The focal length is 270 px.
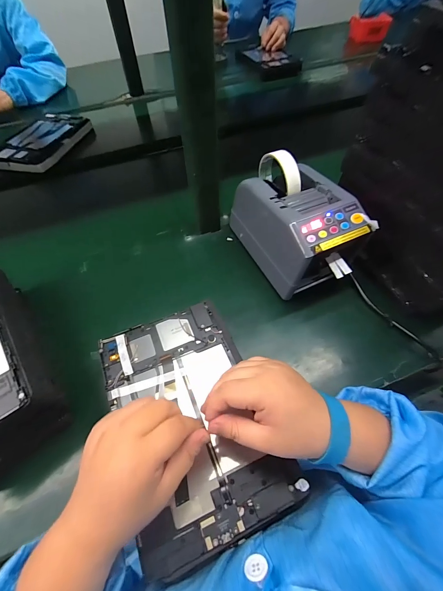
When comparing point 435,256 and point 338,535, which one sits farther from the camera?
point 435,256

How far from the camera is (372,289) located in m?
0.445

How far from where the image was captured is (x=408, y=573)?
0.175 metres

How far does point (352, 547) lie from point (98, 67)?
61.72 inches

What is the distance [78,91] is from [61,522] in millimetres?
1457

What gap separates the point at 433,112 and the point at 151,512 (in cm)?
46.8

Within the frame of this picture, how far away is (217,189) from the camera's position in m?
0.448

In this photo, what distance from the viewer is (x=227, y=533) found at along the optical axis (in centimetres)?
24.0

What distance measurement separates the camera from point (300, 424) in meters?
0.212

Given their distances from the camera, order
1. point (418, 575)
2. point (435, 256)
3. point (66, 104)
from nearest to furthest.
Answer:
1. point (418, 575)
2. point (435, 256)
3. point (66, 104)

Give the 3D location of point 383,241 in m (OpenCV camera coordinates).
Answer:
(0.241, -0.080, 0.404)

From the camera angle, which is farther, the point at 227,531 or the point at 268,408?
the point at 227,531

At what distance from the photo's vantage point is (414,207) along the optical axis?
13.69 inches

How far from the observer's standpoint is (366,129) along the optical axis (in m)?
0.369

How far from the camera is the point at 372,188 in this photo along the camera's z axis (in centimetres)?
39.1

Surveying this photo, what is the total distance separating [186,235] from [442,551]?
1.591 feet

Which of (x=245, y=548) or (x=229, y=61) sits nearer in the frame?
(x=245, y=548)

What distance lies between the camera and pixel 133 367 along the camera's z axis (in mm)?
327

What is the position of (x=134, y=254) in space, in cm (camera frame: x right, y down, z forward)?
(-15.4, -7.4, 48.2)

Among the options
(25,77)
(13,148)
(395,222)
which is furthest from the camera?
(25,77)

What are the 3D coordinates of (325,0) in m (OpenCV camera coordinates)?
(0.570, -1.613, 1.481)

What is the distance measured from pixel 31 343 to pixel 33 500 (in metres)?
0.178

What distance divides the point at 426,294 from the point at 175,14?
44.5cm
